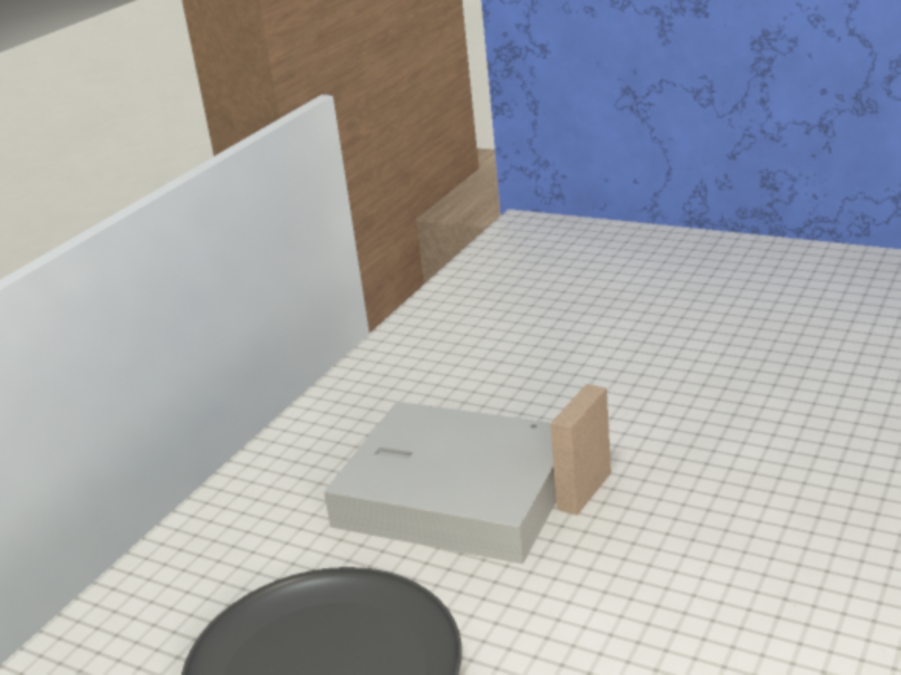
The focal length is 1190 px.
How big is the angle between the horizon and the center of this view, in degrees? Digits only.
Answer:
29
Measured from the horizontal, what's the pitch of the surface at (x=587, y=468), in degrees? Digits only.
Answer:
90
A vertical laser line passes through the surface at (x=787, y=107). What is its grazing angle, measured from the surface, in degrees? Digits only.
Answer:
0
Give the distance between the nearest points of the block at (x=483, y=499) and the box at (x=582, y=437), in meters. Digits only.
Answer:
0.004
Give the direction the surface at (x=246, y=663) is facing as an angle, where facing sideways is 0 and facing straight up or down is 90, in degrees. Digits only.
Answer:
90
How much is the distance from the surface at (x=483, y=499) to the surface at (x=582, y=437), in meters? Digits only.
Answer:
0.098
